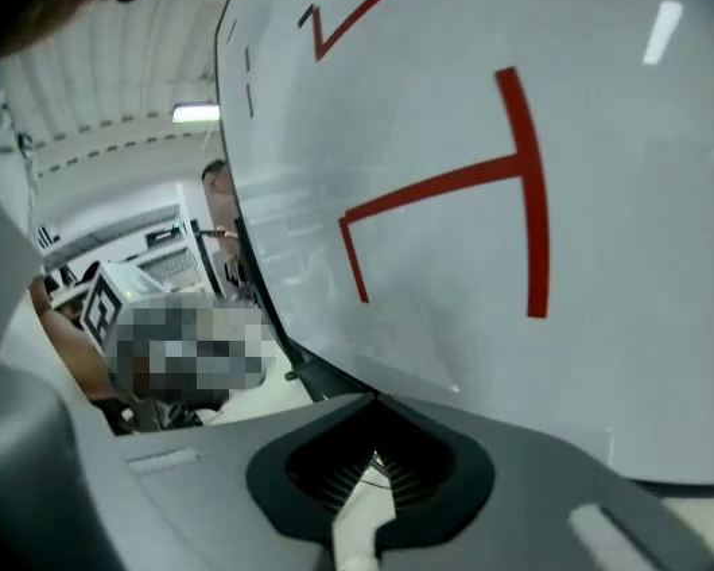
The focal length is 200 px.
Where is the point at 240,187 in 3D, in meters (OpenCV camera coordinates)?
(-0.250, -0.207, 0.385)

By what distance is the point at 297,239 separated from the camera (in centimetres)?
25.6

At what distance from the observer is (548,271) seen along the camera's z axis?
7.3 centimetres

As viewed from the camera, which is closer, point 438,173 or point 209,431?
point 209,431

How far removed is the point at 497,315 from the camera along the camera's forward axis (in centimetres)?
10.2

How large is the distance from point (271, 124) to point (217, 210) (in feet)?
19.78

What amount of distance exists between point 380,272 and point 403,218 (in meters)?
0.05

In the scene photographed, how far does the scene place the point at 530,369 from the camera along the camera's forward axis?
0.307 feet

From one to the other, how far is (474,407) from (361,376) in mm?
166

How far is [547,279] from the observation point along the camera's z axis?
0.245 ft

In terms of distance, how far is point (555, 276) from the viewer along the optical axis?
0.07 m

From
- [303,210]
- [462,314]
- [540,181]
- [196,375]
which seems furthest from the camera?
[303,210]

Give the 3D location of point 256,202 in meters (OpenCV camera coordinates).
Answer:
(-0.179, -0.146, 0.332)

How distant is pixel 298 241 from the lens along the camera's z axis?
25.7 cm

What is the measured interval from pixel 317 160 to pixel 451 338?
0.621 ft

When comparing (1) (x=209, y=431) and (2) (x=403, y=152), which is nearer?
(1) (x=209, y=431)

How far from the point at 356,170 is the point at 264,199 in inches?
8.61

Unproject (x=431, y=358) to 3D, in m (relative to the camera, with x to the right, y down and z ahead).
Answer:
(0.062, 0.062, 0.156)

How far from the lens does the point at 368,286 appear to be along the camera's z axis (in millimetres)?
183

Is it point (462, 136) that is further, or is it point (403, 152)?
point (403, 152)

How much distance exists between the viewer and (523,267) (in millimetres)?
82

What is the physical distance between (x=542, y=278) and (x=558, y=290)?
0.034 ft

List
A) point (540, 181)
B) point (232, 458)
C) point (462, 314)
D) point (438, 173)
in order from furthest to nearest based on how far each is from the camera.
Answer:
point (462, 314)
point (438, 173)
point (540, 181)
point (232, 458)
